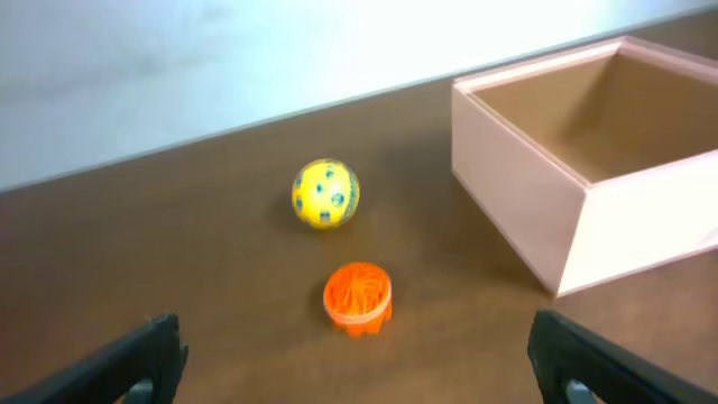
**Question:** Horizontally in the frame, is the yellow ball to the right or left of the hand?
**Answer:** left

**Question:** On screen, is the yellow ball positioned down or up compared with the orange ribbed toy?
**Answer:** up

